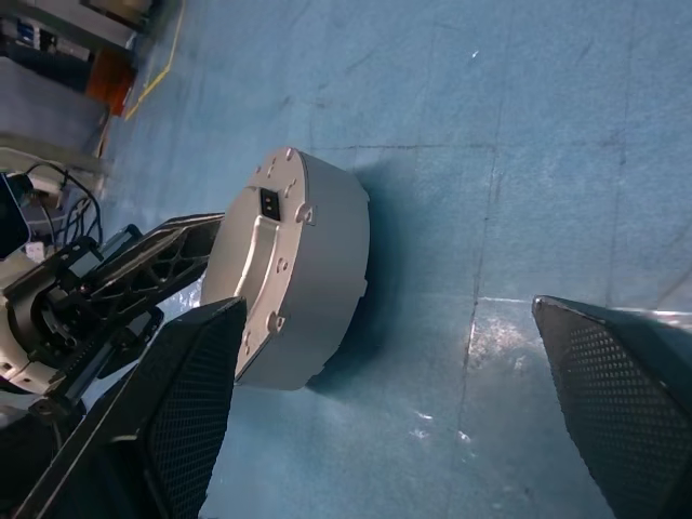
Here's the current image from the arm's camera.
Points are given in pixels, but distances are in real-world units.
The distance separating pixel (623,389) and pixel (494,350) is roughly 2.0 in.
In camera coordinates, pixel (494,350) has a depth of 4.7 in.
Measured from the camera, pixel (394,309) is 6.0 in away.
